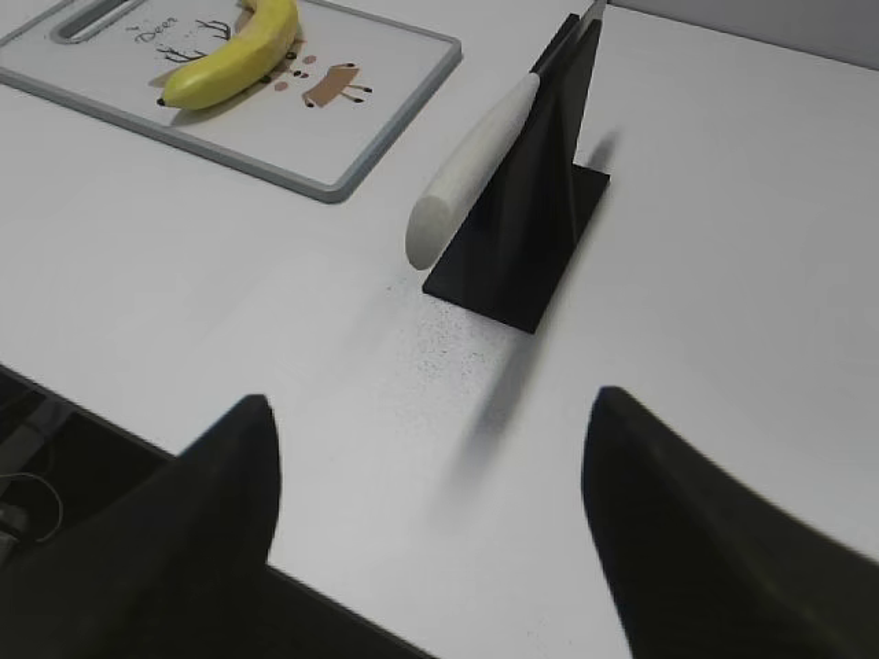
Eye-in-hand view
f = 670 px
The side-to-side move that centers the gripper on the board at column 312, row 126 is 8.8 cm left.
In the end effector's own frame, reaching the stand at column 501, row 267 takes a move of 4.4 cm right, 7.2 cm down and 27.2 cm forward.
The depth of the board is 52.6 cm.
